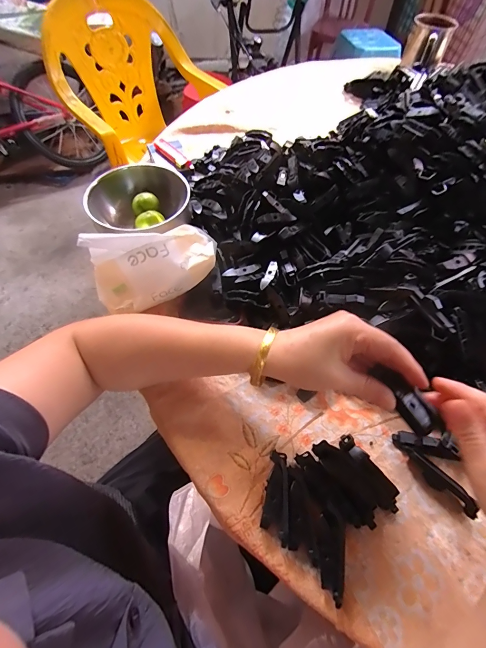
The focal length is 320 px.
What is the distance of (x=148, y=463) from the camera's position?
532 mm

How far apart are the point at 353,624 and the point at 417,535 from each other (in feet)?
0.295

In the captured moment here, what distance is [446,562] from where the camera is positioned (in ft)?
0.894

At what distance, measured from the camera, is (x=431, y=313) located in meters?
0.323

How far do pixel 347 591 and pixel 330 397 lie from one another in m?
0.164

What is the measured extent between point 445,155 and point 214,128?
39.9cm

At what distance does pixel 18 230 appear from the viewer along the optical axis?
1.380 meters

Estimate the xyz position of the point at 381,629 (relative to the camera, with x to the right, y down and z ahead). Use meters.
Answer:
(0.111, 0.244, 0.252)

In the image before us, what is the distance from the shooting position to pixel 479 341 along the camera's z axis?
1.069 feet

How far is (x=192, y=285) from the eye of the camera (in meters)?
0.365

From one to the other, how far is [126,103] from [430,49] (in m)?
1.029

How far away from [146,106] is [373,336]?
56.02 inches

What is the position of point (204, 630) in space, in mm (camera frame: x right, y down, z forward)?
(-43, 344, 358)

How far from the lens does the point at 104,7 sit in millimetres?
1070

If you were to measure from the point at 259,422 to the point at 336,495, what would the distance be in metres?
0.096

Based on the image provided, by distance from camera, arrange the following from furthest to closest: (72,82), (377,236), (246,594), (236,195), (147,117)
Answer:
1. (72,82)
2. (147,117)
3. (246,594)
4. (236,195)
5. (377,236)

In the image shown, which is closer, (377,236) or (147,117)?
(377,236)

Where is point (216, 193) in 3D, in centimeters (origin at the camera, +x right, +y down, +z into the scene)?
(-3.6, -18.2, 44.4)

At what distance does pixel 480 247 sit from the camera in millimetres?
352

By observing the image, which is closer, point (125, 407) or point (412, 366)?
point (412, 366)

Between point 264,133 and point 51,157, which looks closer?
point 264,133

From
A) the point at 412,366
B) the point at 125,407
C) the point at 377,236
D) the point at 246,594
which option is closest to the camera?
the point at 412,366

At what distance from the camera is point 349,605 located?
0.259 meters
